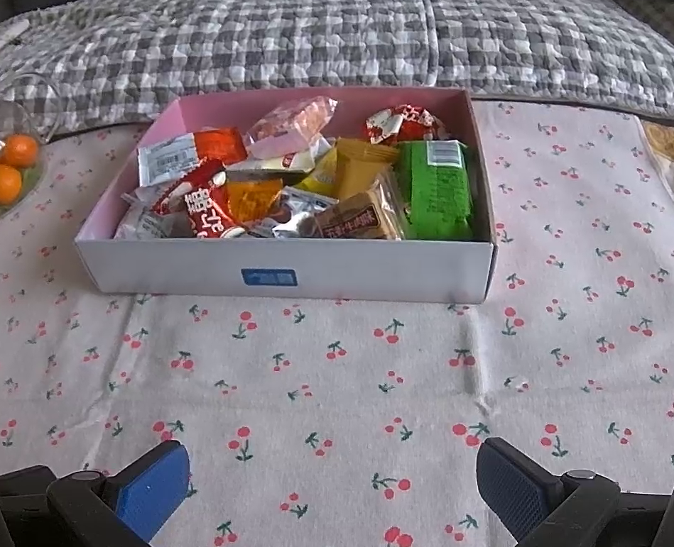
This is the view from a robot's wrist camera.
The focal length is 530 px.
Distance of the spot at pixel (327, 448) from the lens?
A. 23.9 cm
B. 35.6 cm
A
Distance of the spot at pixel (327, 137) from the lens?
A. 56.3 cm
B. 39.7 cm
B
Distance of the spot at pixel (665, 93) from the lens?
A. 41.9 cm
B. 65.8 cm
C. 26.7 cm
A
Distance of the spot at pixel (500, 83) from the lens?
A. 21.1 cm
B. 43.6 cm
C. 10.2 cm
B
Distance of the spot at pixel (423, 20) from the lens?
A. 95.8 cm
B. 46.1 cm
B
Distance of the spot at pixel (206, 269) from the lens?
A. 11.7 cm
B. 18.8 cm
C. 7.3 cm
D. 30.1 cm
D
